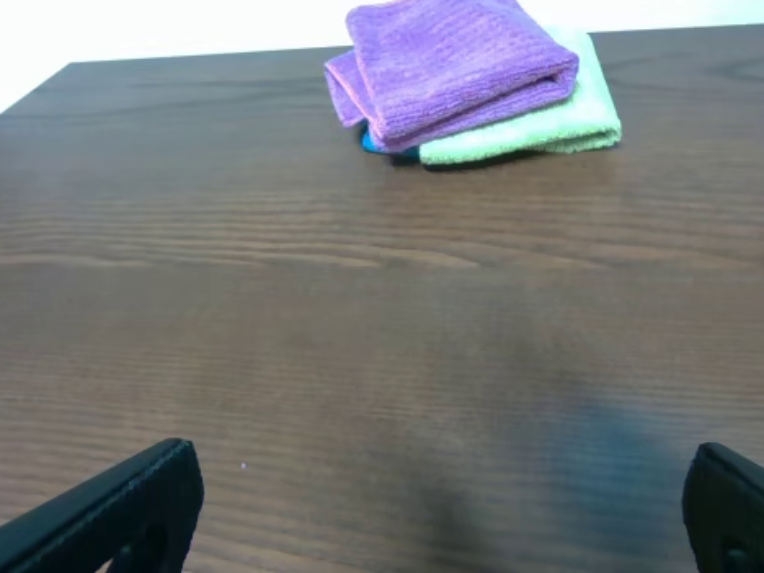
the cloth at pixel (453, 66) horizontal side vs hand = right
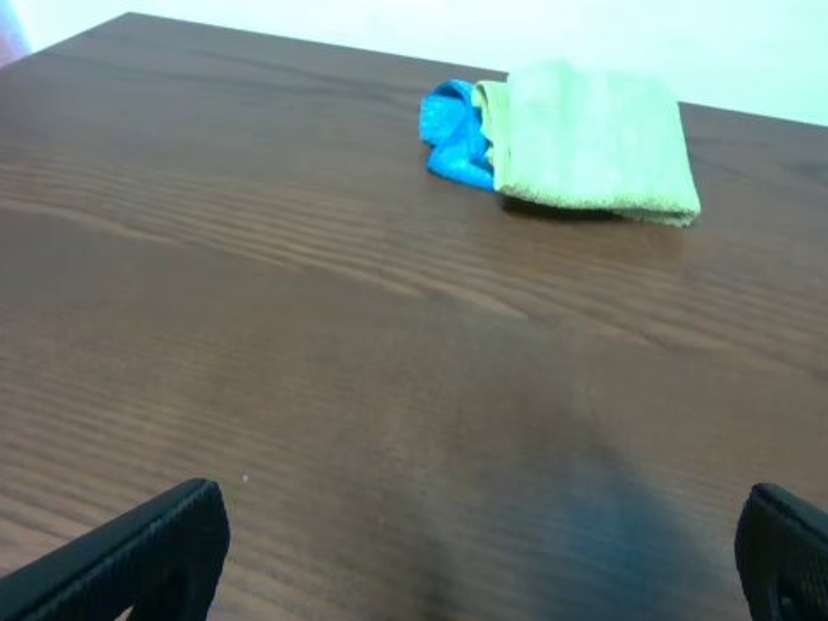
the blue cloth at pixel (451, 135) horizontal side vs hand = left
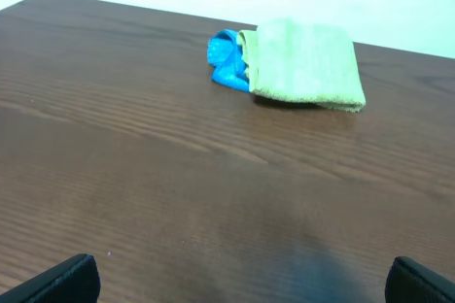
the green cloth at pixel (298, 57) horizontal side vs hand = right
